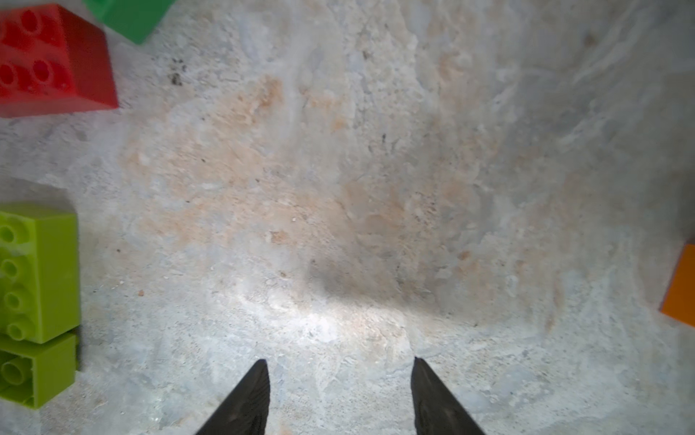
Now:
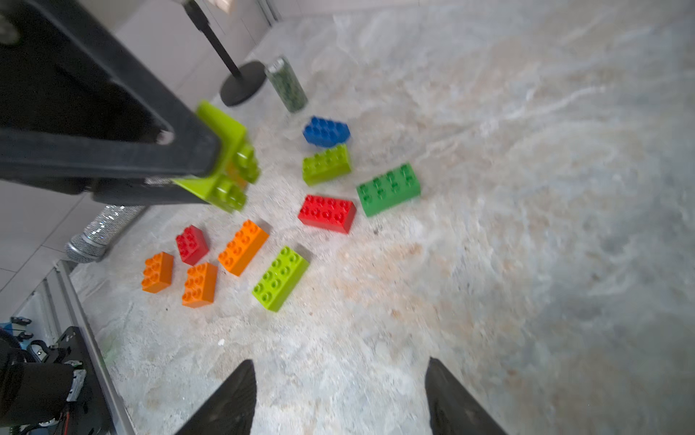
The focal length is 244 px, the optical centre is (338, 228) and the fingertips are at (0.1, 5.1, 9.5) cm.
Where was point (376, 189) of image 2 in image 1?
out of view
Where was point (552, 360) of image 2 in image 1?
[516, 216]
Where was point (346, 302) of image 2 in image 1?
[189, 250]
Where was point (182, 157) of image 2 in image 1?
out of view
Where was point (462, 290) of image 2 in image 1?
[375, 151]
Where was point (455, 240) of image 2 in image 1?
[342, 40]
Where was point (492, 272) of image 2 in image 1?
[420, 93]
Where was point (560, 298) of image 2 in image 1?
[531, 106]
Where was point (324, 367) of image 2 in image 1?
[205, 356]
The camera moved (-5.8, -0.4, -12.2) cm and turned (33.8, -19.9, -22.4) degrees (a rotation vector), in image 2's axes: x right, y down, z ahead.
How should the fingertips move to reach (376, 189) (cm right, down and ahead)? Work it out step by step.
In image 1: out of view, so can't triangulate
Depth ≈ 28.4 cm
Right of the camera ≈ 4.4 cm
Down from the camera ≈ -4.2 cm
From the fingertips = (right, down, depth) - fingertips = (4.4, -4.2, 28.4) - (0.1, 5.1, 9.5) = (4.3, -9.3, 18.9) cm
If I closed now, would that point be between the fingertips? no
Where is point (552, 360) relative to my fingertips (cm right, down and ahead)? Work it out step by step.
In image 1: (516, 216)
Lens distortion: small
With the camera's turn undone = (516, 216) rotated by (-33.8, 19.9, 22.4) degrees = (764, 596)
Shift in y = 596 - 360 = 236 px
Pixels from centre = 596 - 228 = 368 px
Depth = (focal length · move down - pixels from centre · move ahead) / shift = (244 · (-0.4) - 368 · (-12.2)) / 236 = (-97.6 - (-4489.6)) / 236 = 4392 / 236 = 18.6 cm
Right of the camera ≈ 16.4 cm
Down from the camera ≈ 9.3 cm
From the fingertips = (right, down, depth) - fingertips = (16.4, 9.3, 18.6) - (0.1, 5.1, 9.5) = (16.3, 4.2, 9.1) cm
If I closed now, would that point be between the fingertips? no
